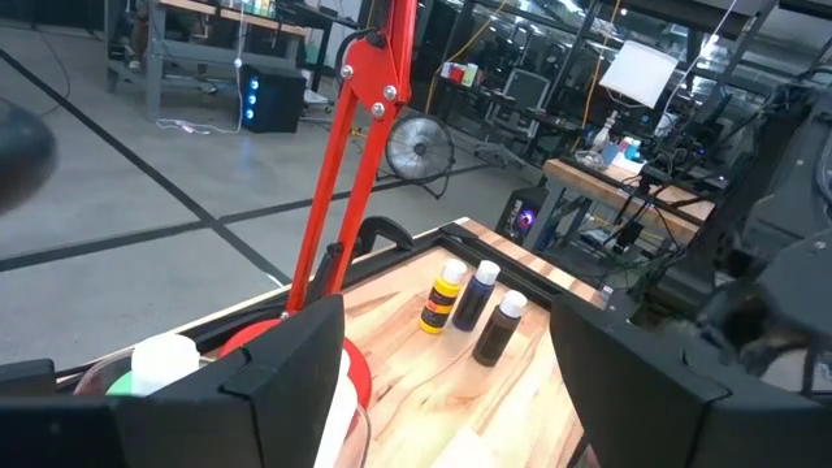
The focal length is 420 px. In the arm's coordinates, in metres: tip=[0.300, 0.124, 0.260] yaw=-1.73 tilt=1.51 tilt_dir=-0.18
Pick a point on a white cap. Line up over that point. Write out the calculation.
White cap: at (515, 300)
Going straight down, the gripper lands: below the image
Gap right in the image ≈ 0.162 m
Gap up in the image ≈ 0.333 m
Image right, in the arm's axes = (cos(yaw), sin(yaw)) = (cos(-1.73), sin(-1.73)) = (-0.159, -0.987)
Image up, in the arm's axes = (-sin(yaw), cos(yaw)) = (0.987, -0.159)
Move = gap right × image right + gap up × image up = 0.162 × (-0.159, -0.987) + 0.333 × (0.987, -0.159) = (0.303, -0.213) m
New position = tip + move = (0.300, 0.124) + (0.303, -0.213) = (0.603, -0.089) m
Distance to move = √(0.303² + (-0.213)²) = 0.370 m
Lined up before moving (within 0.02 m)? 0.370 ≥ 0.02, so no
